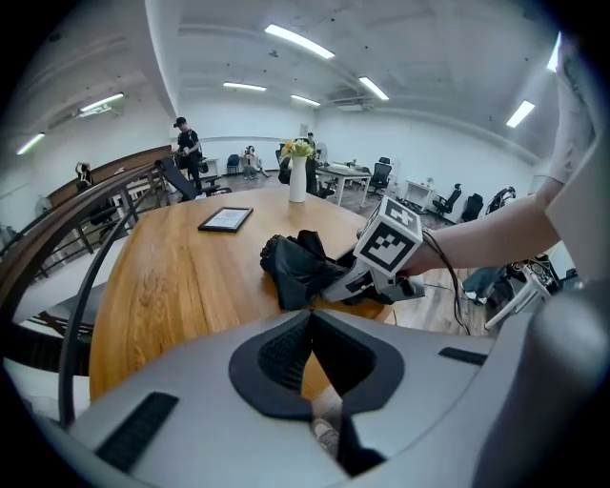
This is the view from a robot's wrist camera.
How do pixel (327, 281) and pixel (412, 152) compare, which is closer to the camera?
pixel (327, 281)
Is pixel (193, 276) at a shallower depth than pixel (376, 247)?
no
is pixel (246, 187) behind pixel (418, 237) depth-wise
yes
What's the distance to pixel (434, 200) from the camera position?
142.0 inches
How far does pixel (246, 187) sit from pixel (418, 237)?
180.9 inches
